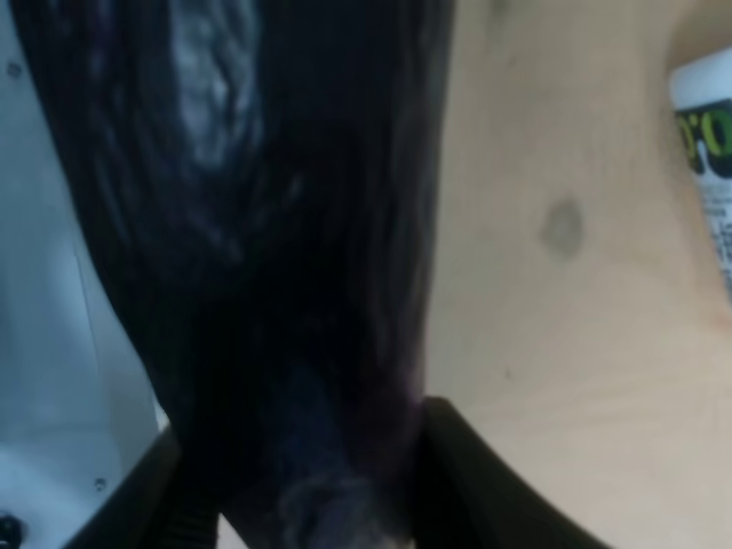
Q1. Estimate depth: the surface at (462, 351).
Options: 12.2 in | 6.0 in
A1. 12.2 in

Q2. What's the distance between the surface at (604, 215) and the surface at (462, 351)?
Options: 6.0 in | 3.3 in
A2. 3.3 in

Q3. Quick one: depth of the surface at (506, 422)?
Options: 12.4 in | 24.0 in
A3. 12.4 in

Q4. Estimate the distance between the camera and the surface at (34, 130).
Options: 17.6 in | 9.6 in
A4. 17.6 in

Q5. What's the 3D distance the surface at (493, 400) to the surface at (34, 130)?
Options: 28.3 in | 13.2 in
A5. 13.2 in

